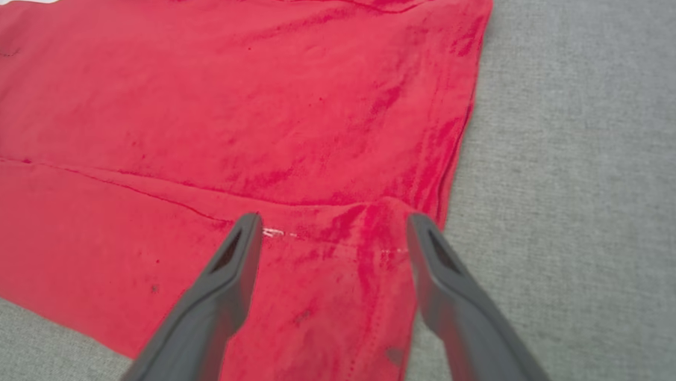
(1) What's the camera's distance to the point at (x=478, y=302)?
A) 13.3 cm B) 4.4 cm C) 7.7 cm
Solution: C
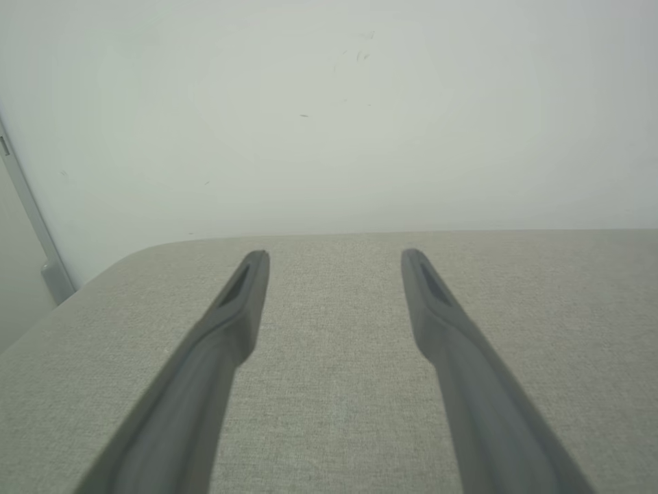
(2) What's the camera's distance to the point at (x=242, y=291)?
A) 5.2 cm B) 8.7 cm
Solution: B
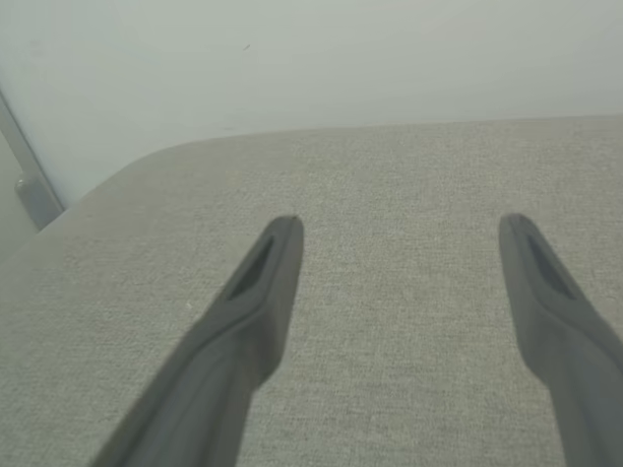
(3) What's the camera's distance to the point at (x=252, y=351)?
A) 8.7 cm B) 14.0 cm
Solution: A
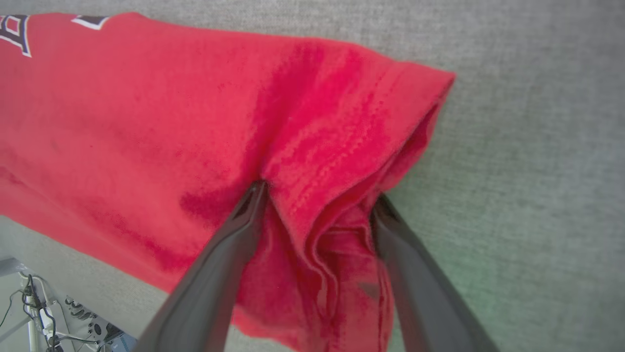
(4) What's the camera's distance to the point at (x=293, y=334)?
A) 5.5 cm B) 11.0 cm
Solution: B
